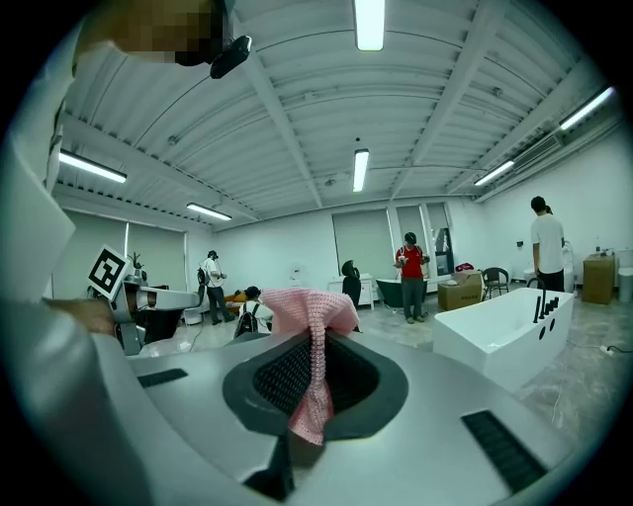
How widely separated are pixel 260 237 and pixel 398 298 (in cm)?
395.8

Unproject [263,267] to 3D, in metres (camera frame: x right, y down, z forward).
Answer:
(-1.618, 0.408, 4.137)

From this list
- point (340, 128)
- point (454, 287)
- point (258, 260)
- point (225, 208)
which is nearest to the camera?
point (340, 128)

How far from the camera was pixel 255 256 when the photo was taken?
420.2cm

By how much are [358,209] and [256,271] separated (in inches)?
133.84

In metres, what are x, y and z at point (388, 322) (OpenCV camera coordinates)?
(1.225, 1.248, 2.404)

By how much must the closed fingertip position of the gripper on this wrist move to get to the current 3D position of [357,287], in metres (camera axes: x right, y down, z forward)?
(0.343, 0.249, 1.184)

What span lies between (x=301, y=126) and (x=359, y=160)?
90.6cm

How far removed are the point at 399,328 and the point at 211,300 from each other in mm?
3949

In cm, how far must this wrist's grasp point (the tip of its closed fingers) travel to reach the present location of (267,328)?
210.9

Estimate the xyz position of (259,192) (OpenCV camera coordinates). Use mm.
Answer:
(-1314, -1335, 3002)

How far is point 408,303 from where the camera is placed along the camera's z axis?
7.341 ft

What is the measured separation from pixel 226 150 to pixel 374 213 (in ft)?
12.017

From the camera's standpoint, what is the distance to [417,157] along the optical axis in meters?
1.946

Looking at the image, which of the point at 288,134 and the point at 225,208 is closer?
the point at 288,134

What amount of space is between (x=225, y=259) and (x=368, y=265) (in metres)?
4.363

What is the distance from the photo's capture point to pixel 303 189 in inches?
125.33

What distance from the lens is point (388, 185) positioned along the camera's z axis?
3.295 metres

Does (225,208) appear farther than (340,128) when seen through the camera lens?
Yes

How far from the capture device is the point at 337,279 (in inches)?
141.02

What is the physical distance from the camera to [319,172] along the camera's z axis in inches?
102.09

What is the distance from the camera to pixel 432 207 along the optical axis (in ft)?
12.013

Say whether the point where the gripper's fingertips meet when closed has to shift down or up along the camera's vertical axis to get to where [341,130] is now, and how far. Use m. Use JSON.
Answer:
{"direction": "up", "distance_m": 1.676}

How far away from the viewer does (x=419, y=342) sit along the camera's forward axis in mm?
1587

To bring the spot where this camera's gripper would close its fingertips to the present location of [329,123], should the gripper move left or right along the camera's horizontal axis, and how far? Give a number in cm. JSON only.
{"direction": "right", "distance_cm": 13.1}

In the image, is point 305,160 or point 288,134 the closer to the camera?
point 288,134

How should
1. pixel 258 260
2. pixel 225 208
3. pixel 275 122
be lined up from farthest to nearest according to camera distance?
pixel 258 260 > pixel 225 208 > pixel 275 122
